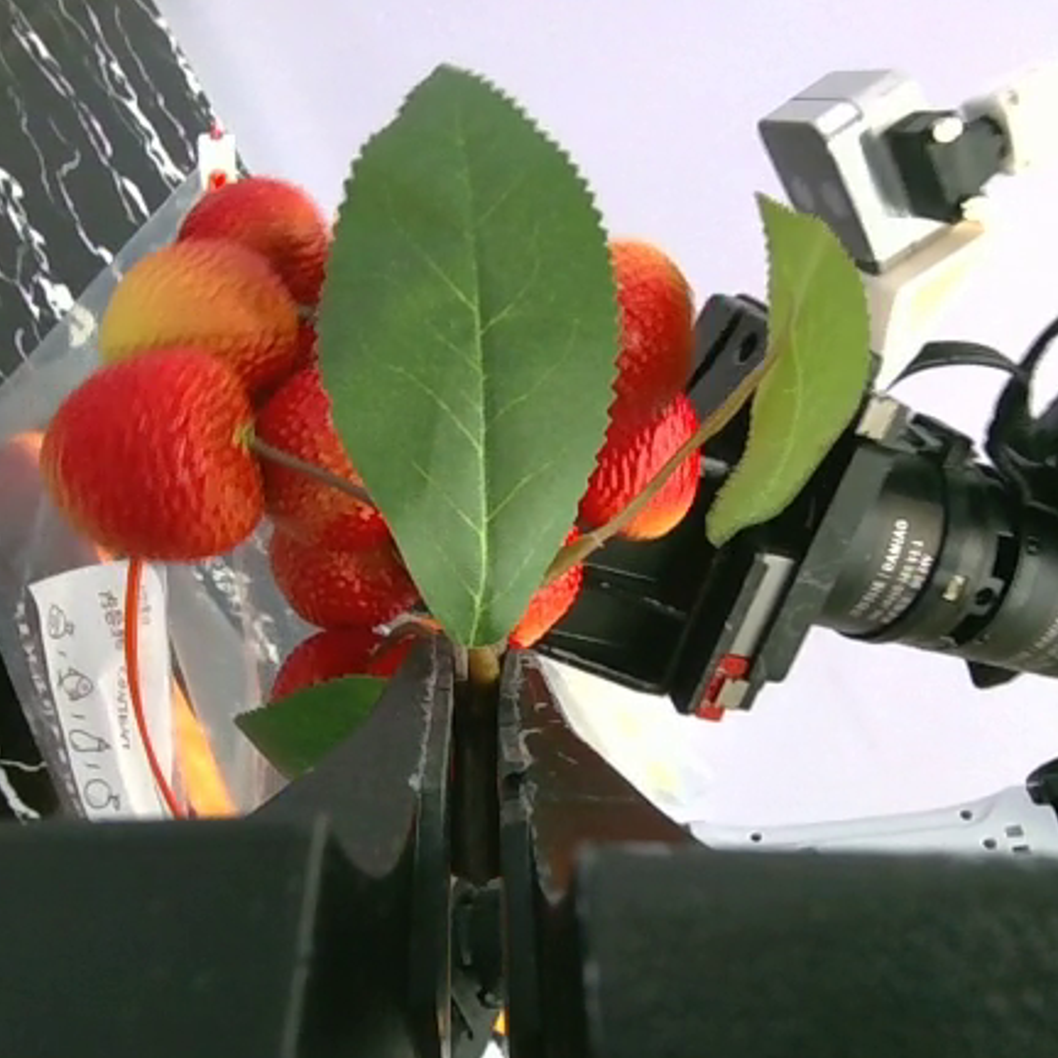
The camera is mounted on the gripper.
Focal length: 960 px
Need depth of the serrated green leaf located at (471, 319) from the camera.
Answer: 4.9 inches.
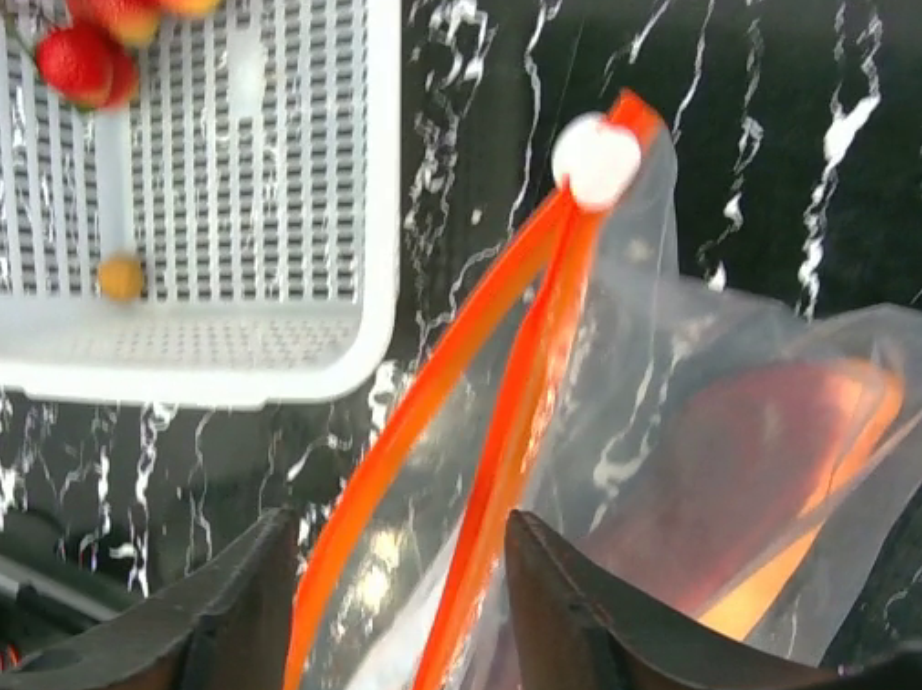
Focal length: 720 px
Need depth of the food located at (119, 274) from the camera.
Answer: 16.9 inches.
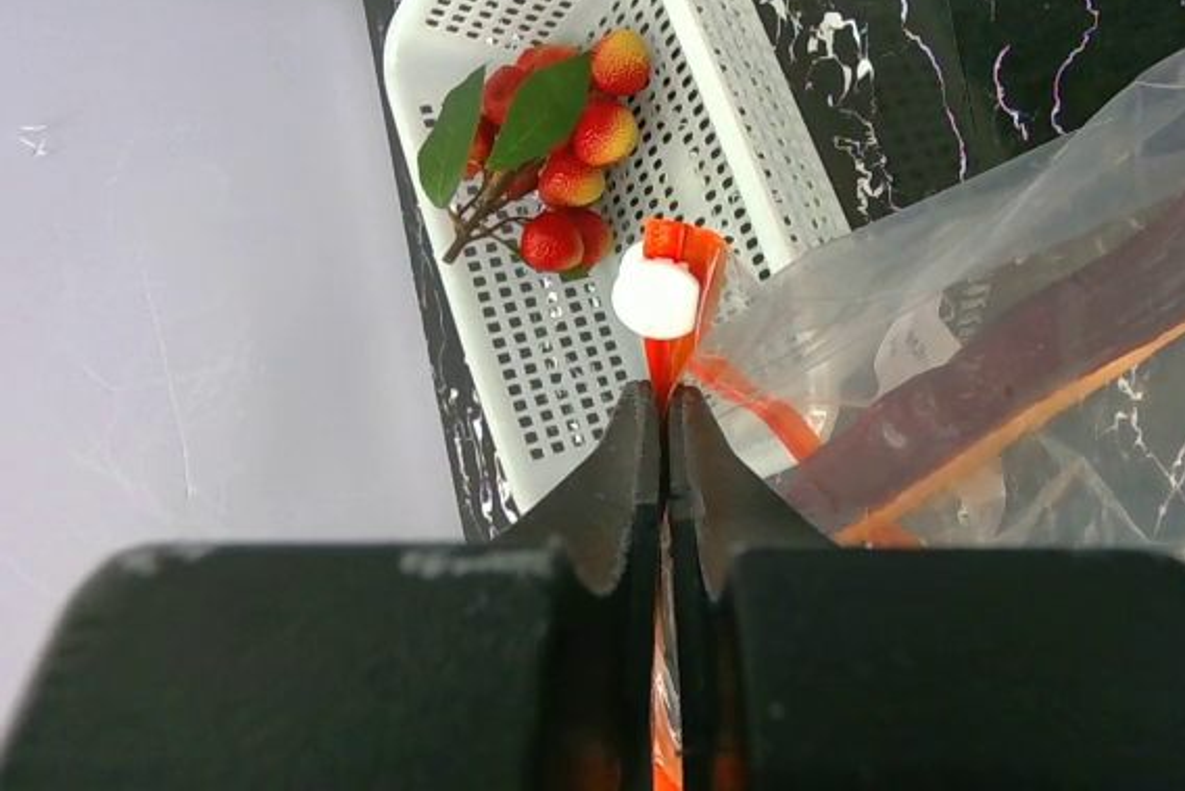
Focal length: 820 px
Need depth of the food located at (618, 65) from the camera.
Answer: 18.5 inches.
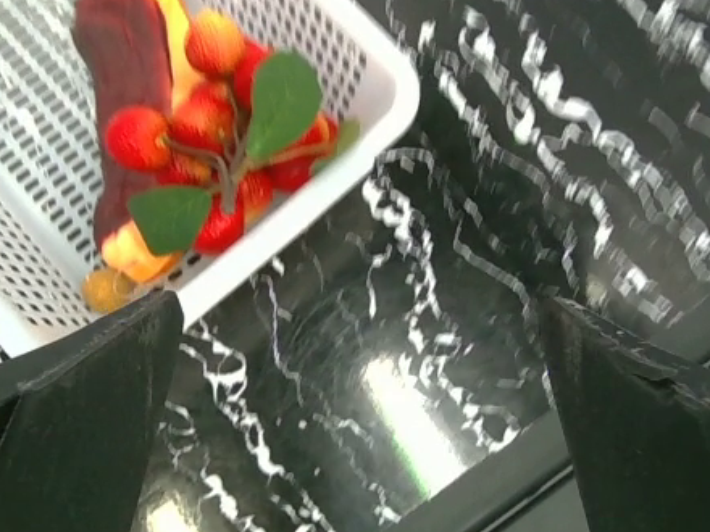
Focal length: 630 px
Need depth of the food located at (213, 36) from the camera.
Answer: 14.4 inches.
